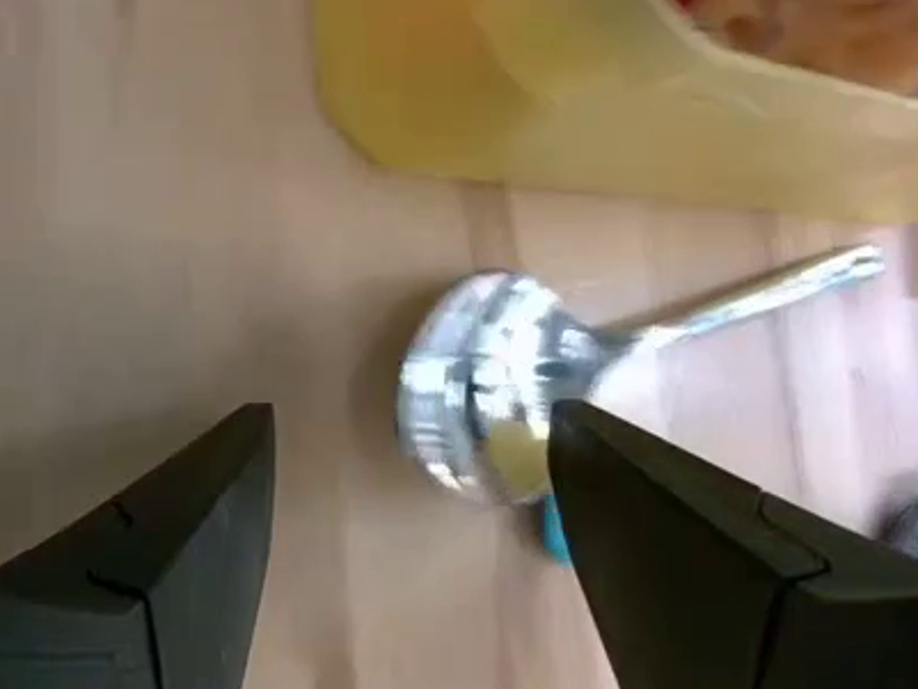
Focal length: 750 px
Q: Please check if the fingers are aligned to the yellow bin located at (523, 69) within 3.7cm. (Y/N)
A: N
